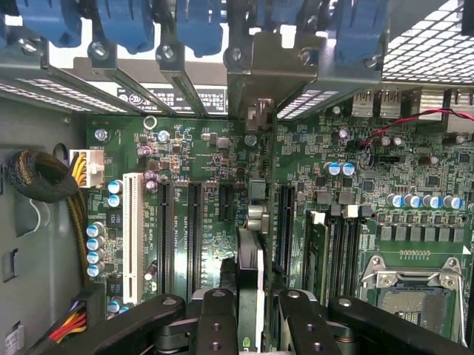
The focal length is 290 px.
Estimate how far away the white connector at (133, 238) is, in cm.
18.9
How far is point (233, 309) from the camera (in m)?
0.096
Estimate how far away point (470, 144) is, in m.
0.202
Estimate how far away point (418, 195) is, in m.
0.203
